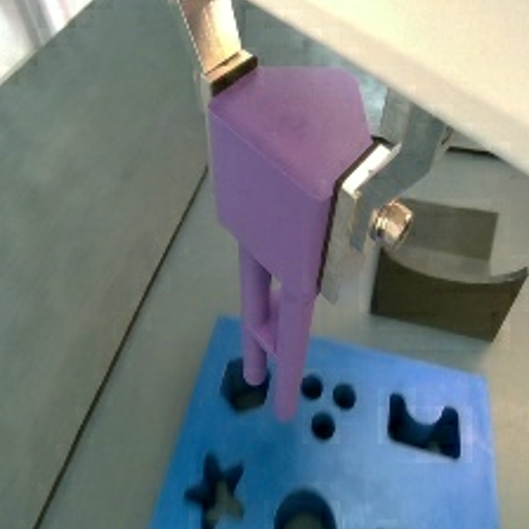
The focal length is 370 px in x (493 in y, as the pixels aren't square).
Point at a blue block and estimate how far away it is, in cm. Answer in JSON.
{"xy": [393, 454], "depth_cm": 26.8}
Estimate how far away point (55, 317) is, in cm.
33.8
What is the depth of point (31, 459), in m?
0.315
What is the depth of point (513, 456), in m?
0.306
